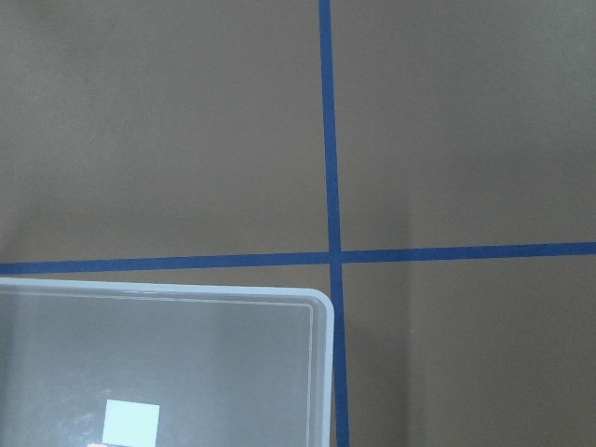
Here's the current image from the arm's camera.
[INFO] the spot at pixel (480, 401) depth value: 338 mm.
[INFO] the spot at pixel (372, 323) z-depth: 350 mm.
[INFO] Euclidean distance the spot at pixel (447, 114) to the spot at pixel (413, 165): 52 mm.
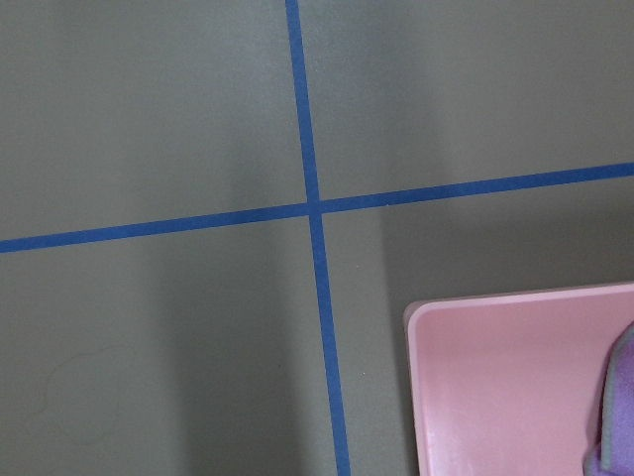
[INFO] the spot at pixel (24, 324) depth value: 364 mm.
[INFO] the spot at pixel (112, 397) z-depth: 356 mm.
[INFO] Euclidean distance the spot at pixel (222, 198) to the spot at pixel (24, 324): 188 mm.
